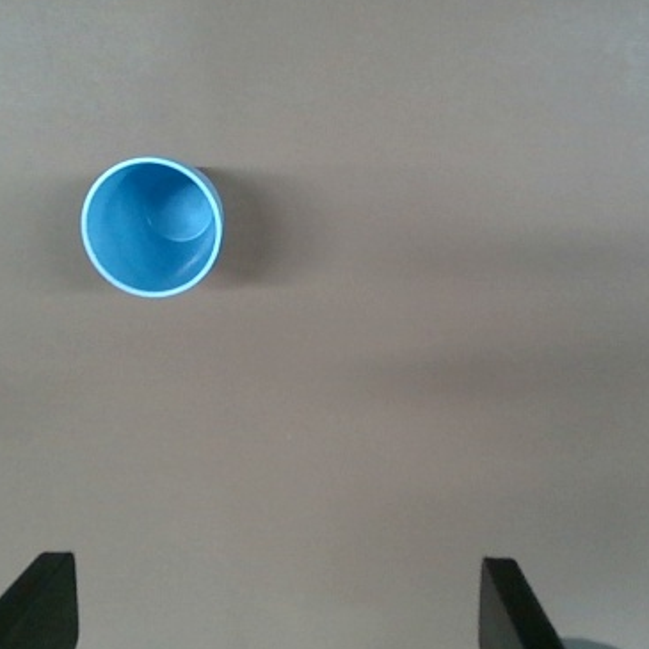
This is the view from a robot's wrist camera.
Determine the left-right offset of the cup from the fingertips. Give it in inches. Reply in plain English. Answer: For the fingers to line up with the cup, the hand should shift 4.3 inches to the left.
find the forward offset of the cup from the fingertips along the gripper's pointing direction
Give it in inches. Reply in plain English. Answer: The approach depth from the fingertips to the cup is about 13.1 inches.
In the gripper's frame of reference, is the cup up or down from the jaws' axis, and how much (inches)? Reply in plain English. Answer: Measured in the wrist cam image, the cup's vertical distance from the end effector's aim line is 3.9 inches up.
